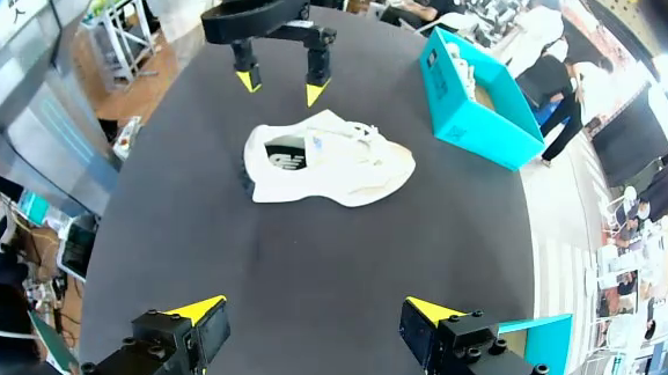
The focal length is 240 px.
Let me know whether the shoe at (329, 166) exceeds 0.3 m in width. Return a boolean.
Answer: False
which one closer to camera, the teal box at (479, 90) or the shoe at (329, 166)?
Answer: That's the shoe.
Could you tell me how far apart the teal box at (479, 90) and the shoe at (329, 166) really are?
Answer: ~71.8 cm
